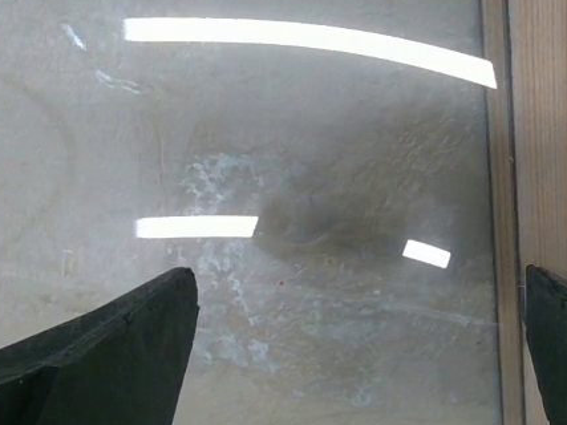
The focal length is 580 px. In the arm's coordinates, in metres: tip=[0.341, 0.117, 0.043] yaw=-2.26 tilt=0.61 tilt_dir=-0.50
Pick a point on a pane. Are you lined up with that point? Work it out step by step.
Pane: pixel (4, 130)
Spot straight below the gripper: (370, 248)
Gap right in the image: about -0.115 m
Gap up in the image: about 0.035 m
Image right, in the arm's axes = (cos(yaw), sin(yaw)) = (cos(-2.26), sin(-2.26)) = (-0.636, -0.772)
Image up, in the arm's axes = (-sin(yaw), cos(yaw)) = (0.772, -0.636)
Move = gap right * image right + gap up * image up = -0.115 * (-0.636, -0.772) + 0.035 * (0.772, -0.636) = (0.100, 0.067) m
Target = tip + move = (0.341, 0.117) + (0.100, 0.067) = (0.441, 0.184) m
Distance to move = sqrt(0.100^2 + 0.067^2) = 0.120 m
Lined up (within 0.02 m)? 0.120 >= 0.02, so no
